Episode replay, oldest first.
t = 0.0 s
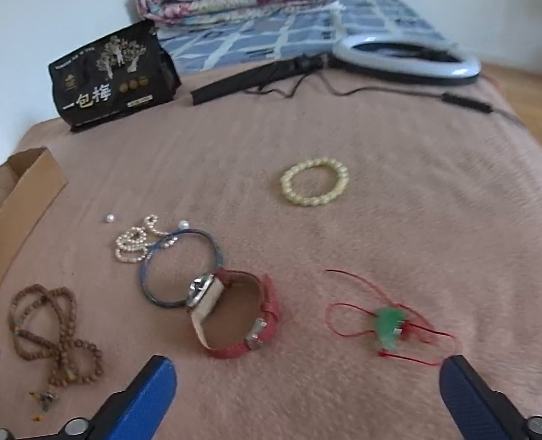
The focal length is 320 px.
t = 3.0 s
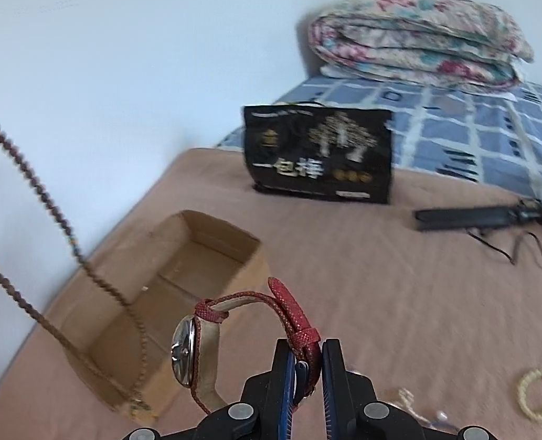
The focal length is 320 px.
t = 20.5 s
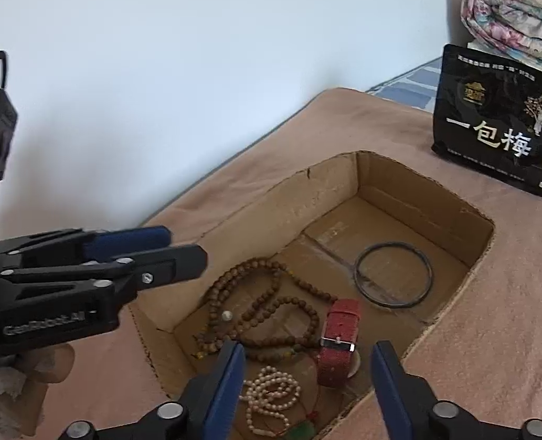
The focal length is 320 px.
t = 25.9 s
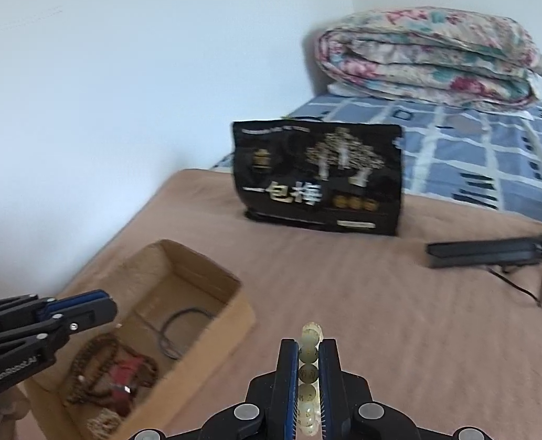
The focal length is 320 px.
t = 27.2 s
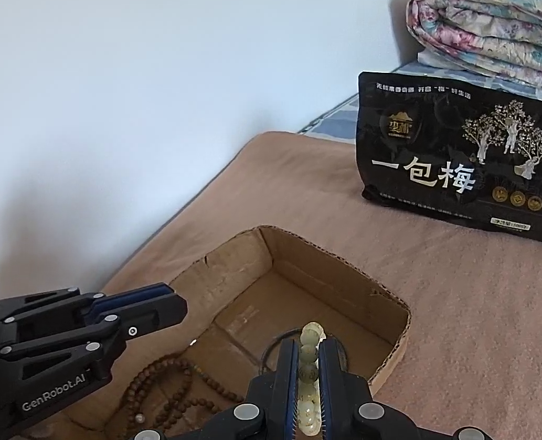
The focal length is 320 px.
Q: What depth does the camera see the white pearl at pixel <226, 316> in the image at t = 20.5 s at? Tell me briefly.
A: Estimated at 0.263 m.
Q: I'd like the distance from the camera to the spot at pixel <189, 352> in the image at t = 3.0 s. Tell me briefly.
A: It's 0.121 m away.
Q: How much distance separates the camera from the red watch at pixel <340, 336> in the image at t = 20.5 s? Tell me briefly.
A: Roughly 0.179 m from the viewpoint.
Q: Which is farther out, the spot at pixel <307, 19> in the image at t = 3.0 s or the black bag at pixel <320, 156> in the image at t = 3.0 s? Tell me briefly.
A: I think the spot at pixel <307, 19> in the image at t = 3.0 s.
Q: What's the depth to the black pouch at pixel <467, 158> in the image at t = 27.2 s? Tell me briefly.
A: Maybe 0.276 m.
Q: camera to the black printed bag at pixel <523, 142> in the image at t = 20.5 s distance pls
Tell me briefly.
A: I'd estimate 0.290 m.
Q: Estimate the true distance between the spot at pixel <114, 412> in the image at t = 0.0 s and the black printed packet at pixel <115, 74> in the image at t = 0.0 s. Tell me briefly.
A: That's roughly 0.555 m.
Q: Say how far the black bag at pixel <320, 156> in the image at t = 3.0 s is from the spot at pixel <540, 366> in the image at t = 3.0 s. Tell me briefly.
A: About 0.417 m apart.
